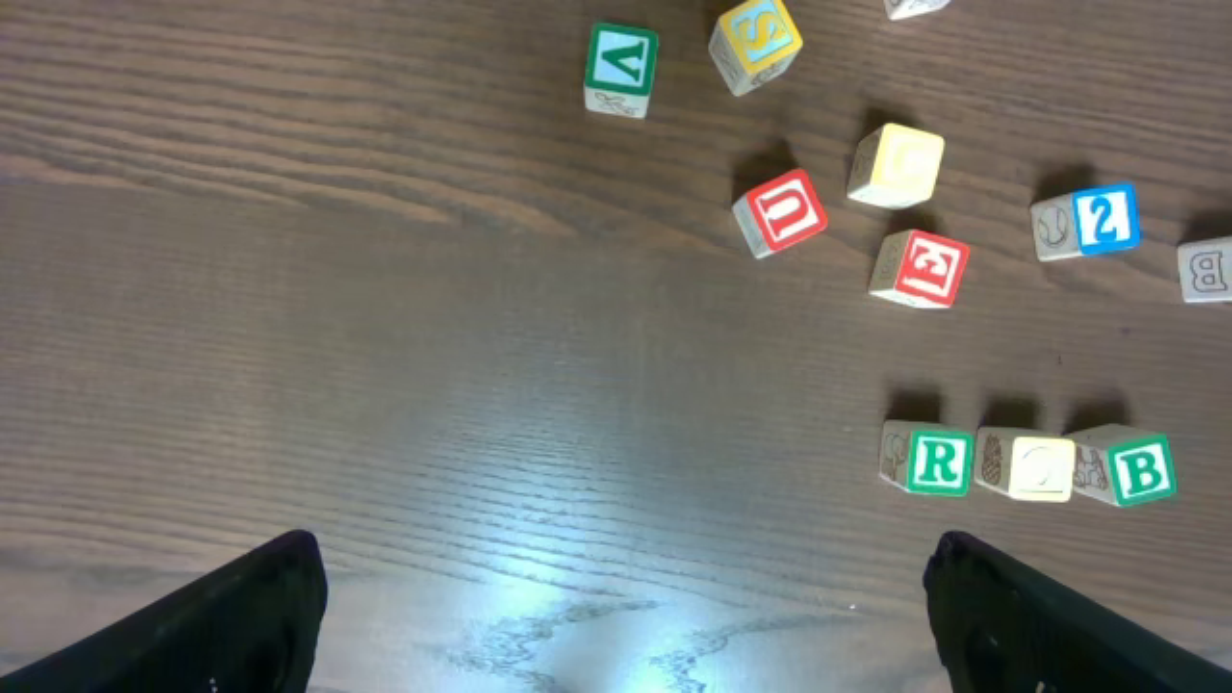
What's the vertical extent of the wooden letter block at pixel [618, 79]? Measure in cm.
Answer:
3.1 centimetres
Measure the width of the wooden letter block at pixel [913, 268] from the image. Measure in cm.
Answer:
3.8 centimetres
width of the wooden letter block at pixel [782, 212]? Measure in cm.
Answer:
3.7 centimetres
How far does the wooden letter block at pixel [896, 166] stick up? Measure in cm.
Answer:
3.2 centimetres
